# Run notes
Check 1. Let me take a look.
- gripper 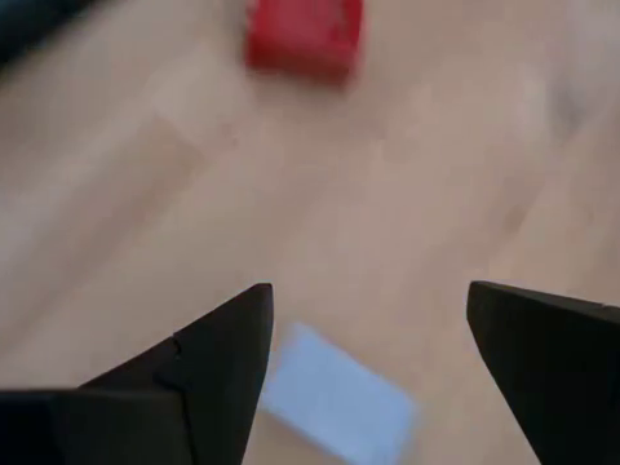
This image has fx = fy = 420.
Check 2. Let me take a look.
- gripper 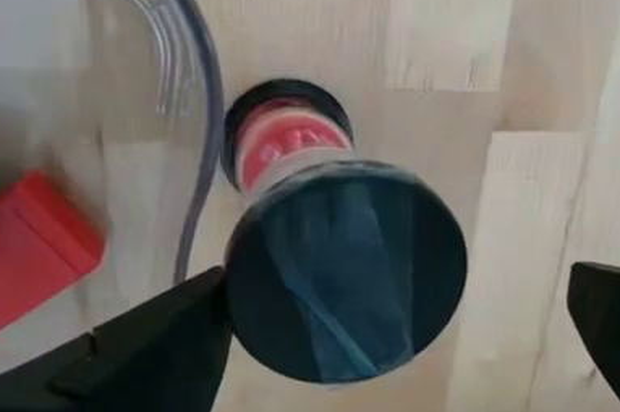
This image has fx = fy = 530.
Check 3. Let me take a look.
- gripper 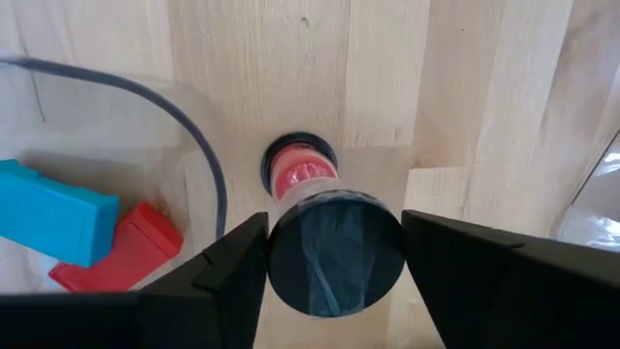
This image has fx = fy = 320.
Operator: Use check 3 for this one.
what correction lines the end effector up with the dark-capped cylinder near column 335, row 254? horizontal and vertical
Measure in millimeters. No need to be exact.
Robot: 2 mm left, then 1 mm down
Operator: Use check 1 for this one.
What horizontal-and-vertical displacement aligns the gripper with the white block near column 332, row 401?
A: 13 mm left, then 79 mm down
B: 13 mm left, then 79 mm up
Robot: A
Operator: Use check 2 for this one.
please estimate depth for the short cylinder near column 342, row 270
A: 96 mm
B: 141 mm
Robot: A
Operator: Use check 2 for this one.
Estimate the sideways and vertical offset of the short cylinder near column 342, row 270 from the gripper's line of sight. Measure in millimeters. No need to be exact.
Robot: 14 mm left, then 11 mm up
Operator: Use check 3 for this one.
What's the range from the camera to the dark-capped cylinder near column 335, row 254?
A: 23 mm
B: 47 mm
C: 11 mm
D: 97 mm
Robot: D
